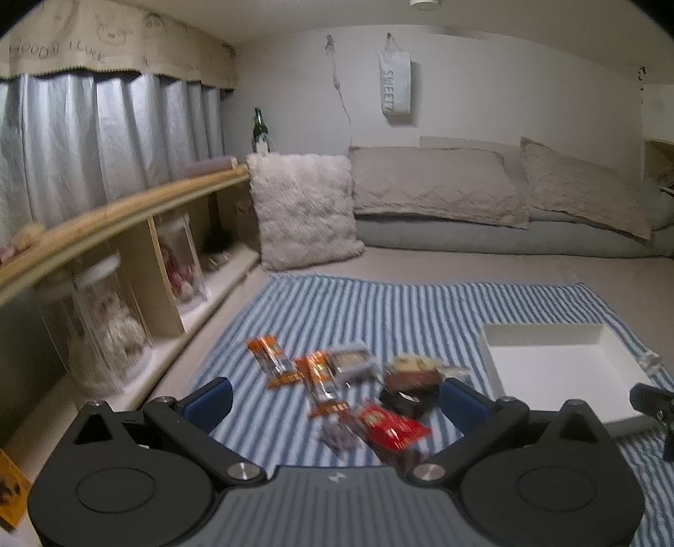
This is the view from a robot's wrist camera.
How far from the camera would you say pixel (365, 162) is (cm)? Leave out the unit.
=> 116.9
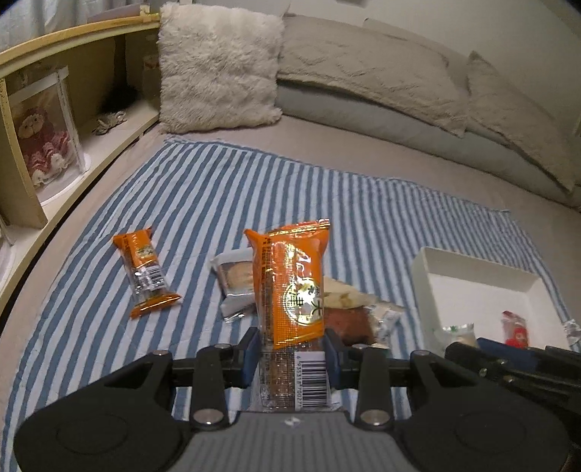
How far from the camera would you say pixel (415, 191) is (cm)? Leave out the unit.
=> 60.4
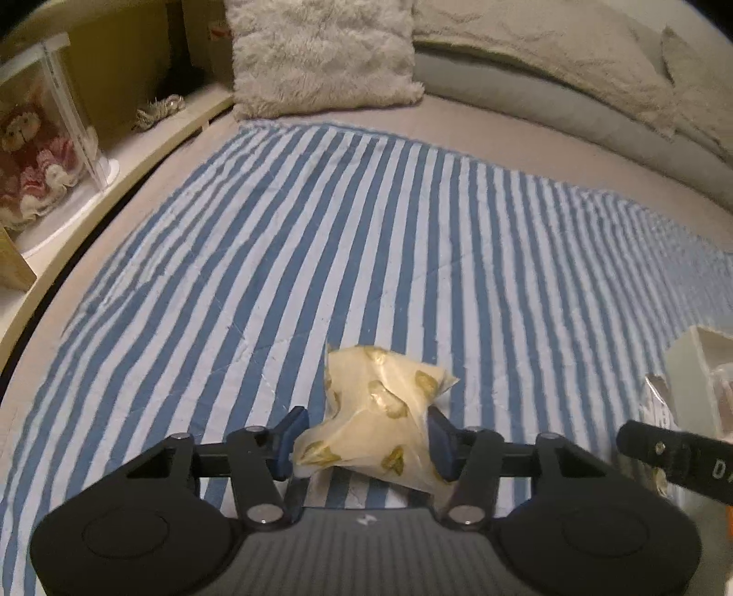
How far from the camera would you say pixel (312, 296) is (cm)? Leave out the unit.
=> 23.7
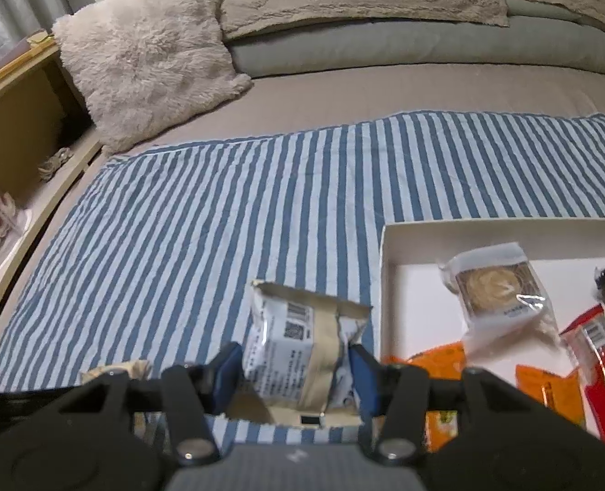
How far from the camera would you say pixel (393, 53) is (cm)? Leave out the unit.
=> 68.4
